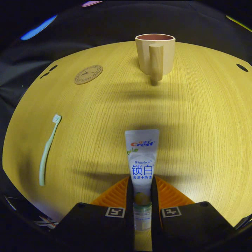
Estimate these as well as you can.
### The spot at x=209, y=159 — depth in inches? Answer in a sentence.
From the lens, the spot at x=209, y=159 is about 5.0 inches away.

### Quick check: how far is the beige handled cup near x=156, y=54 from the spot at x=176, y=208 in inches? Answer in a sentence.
The Euclidean distance from the beige handled cup near x=156, y=54 to the spot at x=176, y=208 measures 8.3 inches.

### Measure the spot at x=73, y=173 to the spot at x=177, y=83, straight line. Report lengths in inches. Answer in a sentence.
A straight line from the spot at x=73, y=173 to the spot at x=177, y=83 would be 11.0 inches long.

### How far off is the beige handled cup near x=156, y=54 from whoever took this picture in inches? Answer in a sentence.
Relative to the camera, the beige handled cup near x=156, y=54 sits at a depth of 5.3 inches.

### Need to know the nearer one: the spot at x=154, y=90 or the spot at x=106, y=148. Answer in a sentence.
The nearer to the camera, of the spot at x=154, y=90 and the spot at x=106, y=148, is the spot at x=106, y=148.

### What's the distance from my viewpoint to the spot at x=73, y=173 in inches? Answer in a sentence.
The distance between the lens and the spot at x=73, y=173 is 6.6 inches.

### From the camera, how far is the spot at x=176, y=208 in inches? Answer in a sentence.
The image puts the spot at x=176, y=208 at a depth of 2.3 inches.

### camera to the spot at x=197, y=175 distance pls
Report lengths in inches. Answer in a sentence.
As far as I can tell, the spot at x=197, y=175 is 4.8 inches from the camera.

